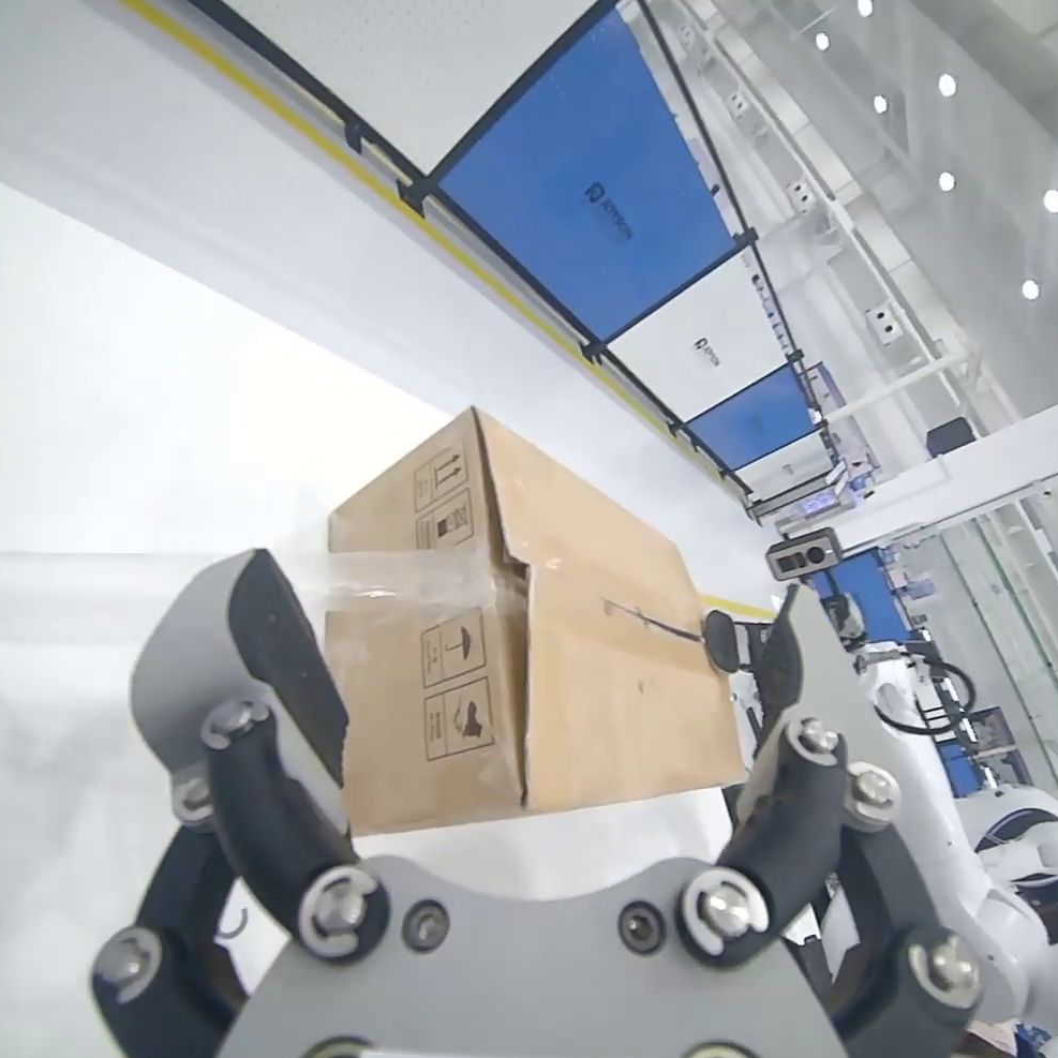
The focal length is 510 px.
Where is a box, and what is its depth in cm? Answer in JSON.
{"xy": [524, 661], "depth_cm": 26.6}
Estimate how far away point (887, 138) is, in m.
6.171
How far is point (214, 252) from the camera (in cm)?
127.3
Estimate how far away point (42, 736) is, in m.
0.227
